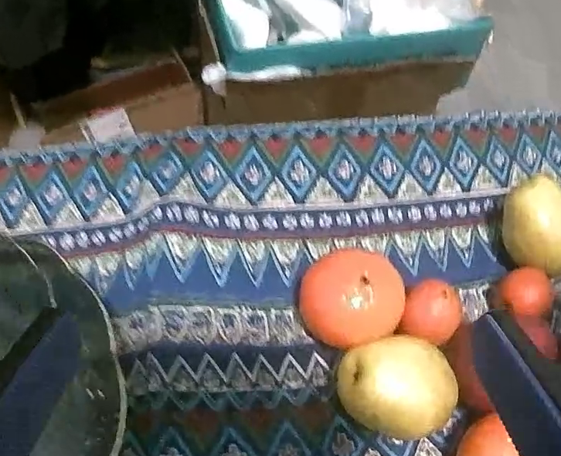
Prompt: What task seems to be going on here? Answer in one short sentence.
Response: A gripper seems to be picking up or sorting fruit on a table.

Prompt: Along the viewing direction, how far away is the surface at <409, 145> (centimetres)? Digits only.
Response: 38.7

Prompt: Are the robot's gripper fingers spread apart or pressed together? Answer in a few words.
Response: Spread apart

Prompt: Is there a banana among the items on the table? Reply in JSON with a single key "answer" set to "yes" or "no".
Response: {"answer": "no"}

